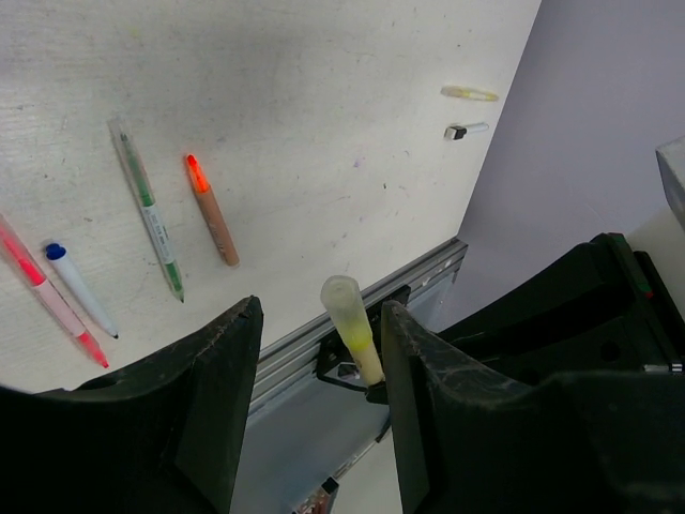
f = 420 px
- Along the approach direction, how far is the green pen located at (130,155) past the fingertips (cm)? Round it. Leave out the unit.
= 11
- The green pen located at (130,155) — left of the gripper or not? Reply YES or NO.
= YES
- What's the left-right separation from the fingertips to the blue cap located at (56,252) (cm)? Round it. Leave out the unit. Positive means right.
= -15
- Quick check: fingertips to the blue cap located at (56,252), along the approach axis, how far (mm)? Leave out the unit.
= 65
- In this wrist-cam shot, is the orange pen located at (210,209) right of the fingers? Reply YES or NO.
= NO
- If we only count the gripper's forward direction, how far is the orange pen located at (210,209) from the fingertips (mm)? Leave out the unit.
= 131
